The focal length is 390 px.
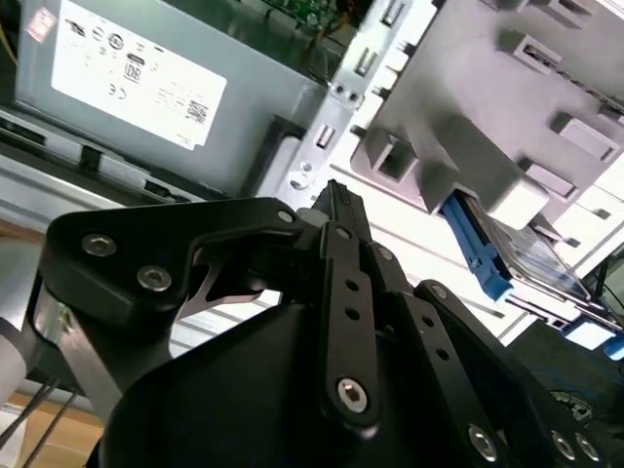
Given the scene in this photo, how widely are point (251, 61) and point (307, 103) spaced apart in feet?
0.107

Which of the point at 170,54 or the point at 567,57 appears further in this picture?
the point at 567,57

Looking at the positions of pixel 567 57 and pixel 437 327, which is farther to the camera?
pixel 567 57

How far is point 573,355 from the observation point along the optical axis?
1.626 m

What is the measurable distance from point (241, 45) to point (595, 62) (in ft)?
0.972

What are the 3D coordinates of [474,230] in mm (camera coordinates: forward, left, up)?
(293, -124, 1)

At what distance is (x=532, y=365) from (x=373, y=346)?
1943 millimetres

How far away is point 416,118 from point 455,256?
0.167 metres

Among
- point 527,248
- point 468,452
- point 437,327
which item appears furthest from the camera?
point 527,248

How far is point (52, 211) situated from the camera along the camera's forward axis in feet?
1.344

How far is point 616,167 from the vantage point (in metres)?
0.364

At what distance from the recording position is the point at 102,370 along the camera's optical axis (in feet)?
0.220

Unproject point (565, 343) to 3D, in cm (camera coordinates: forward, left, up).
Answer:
(159.2, -106.0, -46.7)

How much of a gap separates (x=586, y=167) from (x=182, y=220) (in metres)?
0.392

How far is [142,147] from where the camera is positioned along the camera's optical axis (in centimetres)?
20.4

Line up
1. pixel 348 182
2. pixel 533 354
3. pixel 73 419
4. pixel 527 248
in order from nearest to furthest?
pixel 527 248, pixel 348 182, pixel 73 419, pixel 533 354

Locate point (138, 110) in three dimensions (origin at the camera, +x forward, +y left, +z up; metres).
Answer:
(0.194, 0.087, 0.061)

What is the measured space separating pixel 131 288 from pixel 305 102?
5.59 inches

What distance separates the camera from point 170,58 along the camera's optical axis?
0.593ft

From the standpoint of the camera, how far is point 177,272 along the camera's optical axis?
0.257 ft

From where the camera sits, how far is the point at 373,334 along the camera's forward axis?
0.264 feet

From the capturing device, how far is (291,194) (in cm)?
20.2

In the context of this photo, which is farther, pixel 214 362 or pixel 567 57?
pixel 567 57
